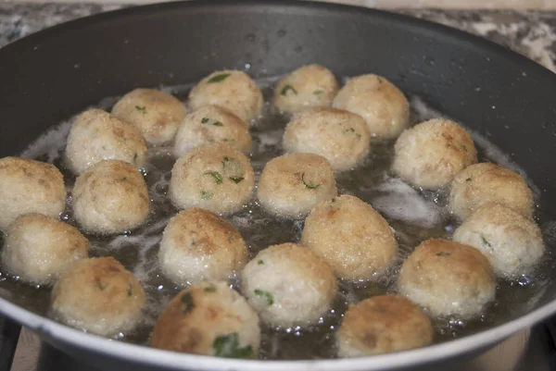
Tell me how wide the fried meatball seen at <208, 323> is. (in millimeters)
39 millimeters.
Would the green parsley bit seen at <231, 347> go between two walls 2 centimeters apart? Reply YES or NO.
YES.
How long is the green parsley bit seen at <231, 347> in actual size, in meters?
0.015 meters.
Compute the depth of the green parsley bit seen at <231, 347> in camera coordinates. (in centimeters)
38.5 centimeters.
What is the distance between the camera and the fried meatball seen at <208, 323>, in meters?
0.386 meters.
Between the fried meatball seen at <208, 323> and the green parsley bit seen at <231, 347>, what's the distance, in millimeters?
12 millimeters.
